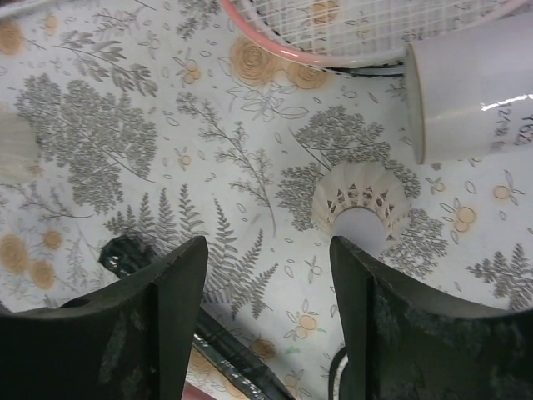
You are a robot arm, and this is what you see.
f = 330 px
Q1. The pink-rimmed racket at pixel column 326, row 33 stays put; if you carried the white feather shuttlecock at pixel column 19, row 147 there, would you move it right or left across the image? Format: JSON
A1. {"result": "right"}

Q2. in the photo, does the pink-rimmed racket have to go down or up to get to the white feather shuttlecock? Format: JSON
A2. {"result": "down"}

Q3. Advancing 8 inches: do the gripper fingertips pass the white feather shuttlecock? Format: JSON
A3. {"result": true}

